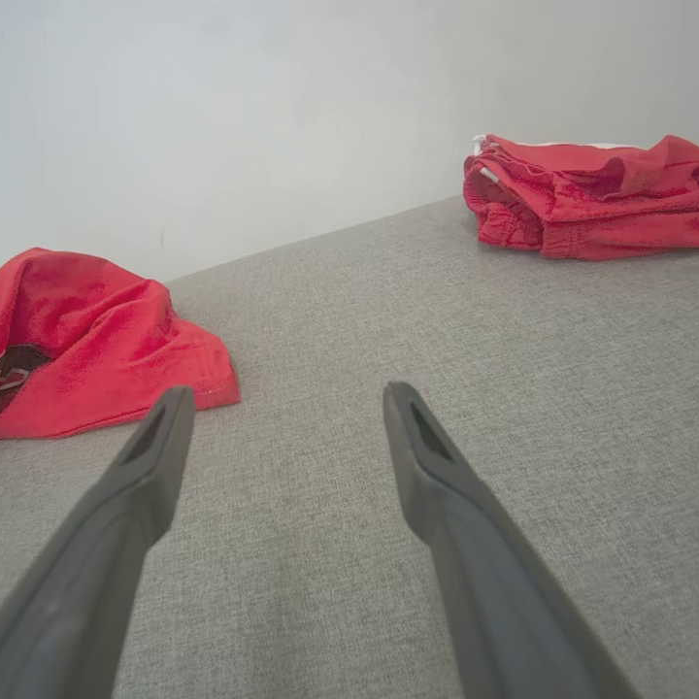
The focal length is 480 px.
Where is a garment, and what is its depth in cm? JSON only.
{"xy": [587, 202], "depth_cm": 25.8}
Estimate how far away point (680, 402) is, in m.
0.184
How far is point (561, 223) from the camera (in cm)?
26.1
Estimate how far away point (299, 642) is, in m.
0.151
